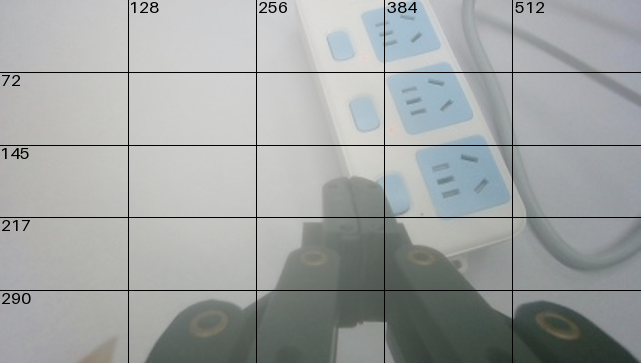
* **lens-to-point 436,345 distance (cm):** 5.2
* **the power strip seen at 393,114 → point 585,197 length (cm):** 11.3
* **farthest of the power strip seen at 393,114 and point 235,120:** point 235,120
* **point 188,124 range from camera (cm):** 19.2
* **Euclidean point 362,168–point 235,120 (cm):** 8.6
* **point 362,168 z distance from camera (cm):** 15.1
